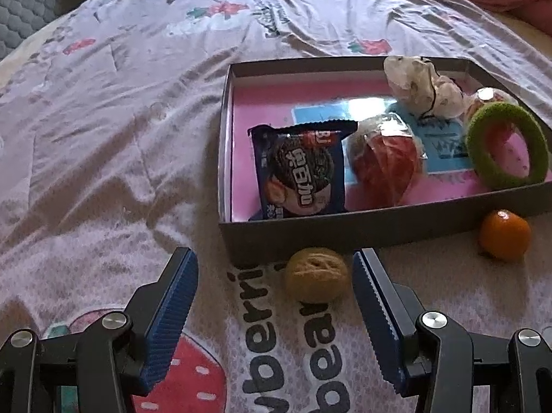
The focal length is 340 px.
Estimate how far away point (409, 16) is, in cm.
56.7
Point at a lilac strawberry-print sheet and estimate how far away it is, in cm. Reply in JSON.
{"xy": [65, 149], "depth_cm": 28.2}
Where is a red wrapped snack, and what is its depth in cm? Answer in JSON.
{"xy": [384, 165], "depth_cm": 19.9}
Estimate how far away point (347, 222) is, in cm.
18.5
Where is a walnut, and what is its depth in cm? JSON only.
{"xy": [317, 275], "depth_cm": 16.7}
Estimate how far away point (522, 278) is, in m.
0.170
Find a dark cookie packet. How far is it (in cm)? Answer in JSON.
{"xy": [299, 172], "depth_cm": 20.2}
